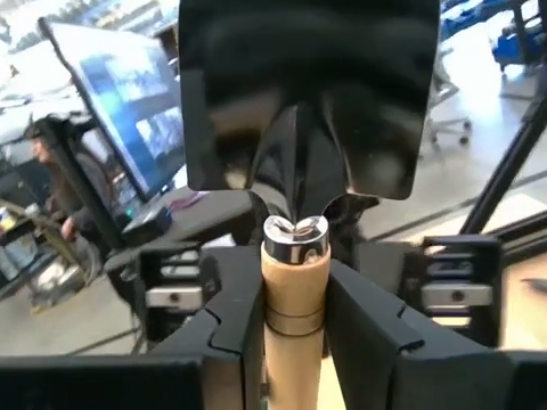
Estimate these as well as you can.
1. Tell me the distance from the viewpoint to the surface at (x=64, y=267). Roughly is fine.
464 centimeters
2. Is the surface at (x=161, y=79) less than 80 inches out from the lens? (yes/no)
yes
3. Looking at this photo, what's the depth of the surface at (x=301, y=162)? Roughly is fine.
8 centimeters
